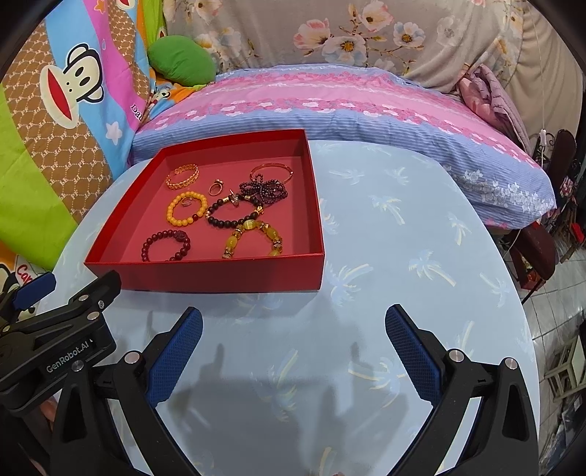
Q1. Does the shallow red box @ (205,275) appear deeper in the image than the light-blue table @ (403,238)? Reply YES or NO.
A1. NO

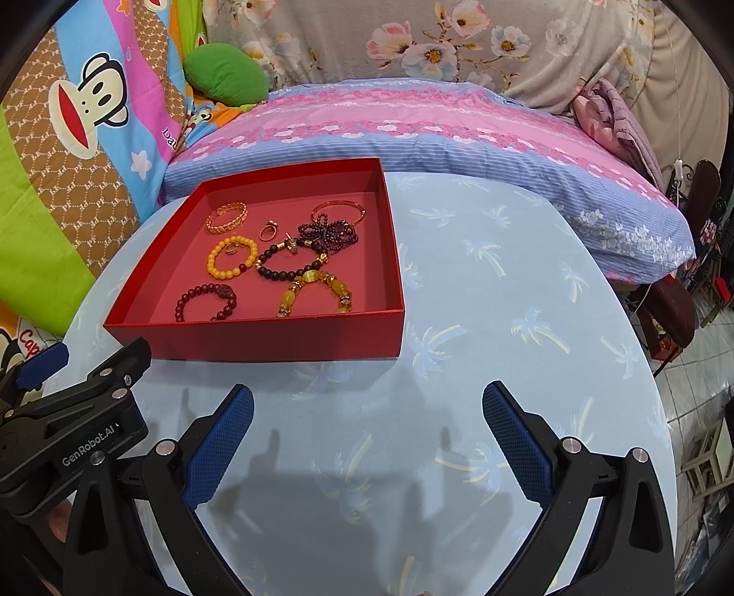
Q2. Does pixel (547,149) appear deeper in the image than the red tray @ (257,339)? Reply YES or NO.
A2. YES

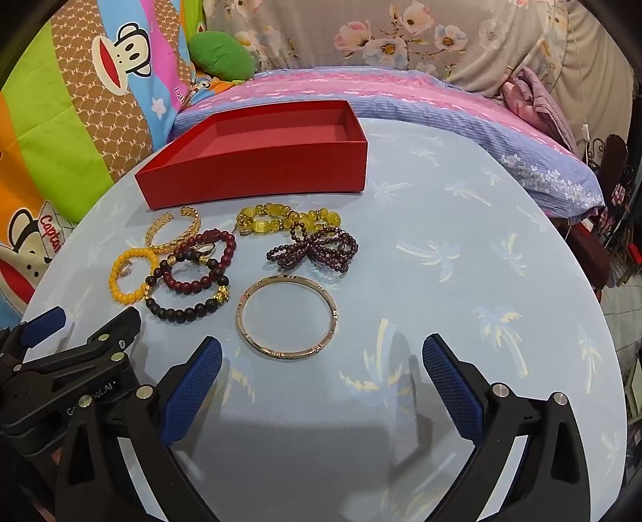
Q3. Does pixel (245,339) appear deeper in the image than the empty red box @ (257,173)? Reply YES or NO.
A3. NO

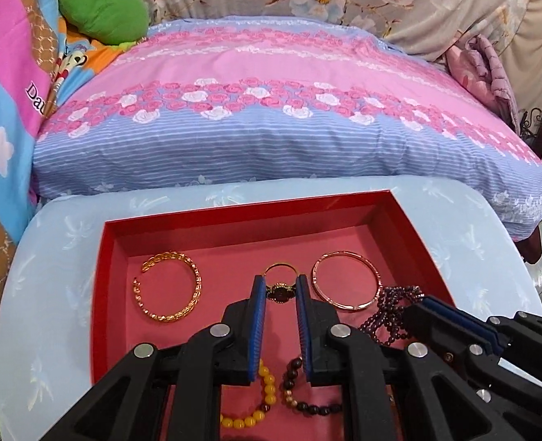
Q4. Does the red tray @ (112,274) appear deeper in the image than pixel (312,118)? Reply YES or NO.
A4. NO

